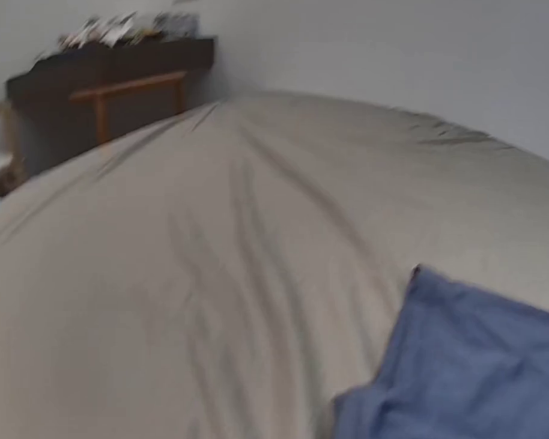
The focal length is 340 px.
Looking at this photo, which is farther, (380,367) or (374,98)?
(374,98)

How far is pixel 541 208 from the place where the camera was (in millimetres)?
585

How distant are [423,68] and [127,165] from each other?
1.071m

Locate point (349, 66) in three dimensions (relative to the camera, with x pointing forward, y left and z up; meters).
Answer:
(1.300, -0.265, 0.629)

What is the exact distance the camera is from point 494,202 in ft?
1.880

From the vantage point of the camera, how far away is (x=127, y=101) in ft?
3.895

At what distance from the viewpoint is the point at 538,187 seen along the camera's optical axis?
0.712m

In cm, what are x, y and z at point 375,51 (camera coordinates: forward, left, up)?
(123.0, -34.5, 67.5)

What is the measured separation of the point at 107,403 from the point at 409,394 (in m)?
0.238

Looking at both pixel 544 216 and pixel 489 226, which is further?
pixel 544 216

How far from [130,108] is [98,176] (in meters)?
0.705

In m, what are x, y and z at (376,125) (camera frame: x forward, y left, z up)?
(0.998, -0.291, 0.294)

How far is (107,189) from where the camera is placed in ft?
1.900

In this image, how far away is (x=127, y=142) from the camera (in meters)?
0.825

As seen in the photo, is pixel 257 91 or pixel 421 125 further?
pixel 257 91

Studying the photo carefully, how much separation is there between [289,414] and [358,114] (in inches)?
41.66

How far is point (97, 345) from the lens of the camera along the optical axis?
0.281 m

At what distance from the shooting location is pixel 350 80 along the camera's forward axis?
1.323 m

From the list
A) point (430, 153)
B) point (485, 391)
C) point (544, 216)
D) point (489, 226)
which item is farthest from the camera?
point (430, 153)

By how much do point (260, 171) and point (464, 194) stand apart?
0.384 meters

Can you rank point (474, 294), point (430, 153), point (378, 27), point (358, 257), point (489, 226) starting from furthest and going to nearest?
point (378, 27) > point (430, 153) > point (489, 226) > point (358, 257) > point (474, 294)

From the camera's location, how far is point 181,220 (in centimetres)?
46.8

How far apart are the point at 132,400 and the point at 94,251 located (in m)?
0.236
